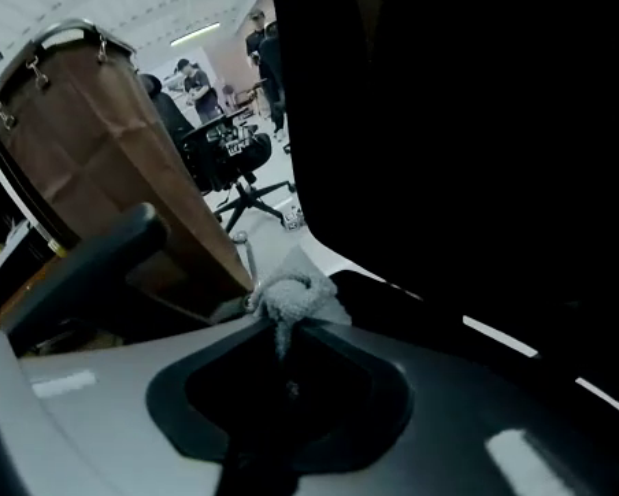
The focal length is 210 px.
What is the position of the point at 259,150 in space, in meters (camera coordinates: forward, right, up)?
(0.943, -0.248, 0.490)

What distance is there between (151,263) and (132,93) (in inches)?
18.48

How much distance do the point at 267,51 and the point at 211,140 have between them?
40.83 inches

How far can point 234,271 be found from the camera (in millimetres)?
691

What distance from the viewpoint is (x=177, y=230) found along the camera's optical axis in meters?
0.47

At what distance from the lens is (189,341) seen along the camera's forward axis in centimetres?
7.3

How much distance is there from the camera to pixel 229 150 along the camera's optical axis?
34.65 inches

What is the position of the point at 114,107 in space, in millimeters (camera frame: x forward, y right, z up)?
(264, -415, 285)

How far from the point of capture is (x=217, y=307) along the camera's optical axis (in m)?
0.70

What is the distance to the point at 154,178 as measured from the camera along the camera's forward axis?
393mm

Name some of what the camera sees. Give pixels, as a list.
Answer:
- grey cloth (293, 300)

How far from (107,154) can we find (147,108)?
248 mm

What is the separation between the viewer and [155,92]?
86.8 cm

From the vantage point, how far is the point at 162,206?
0.42m
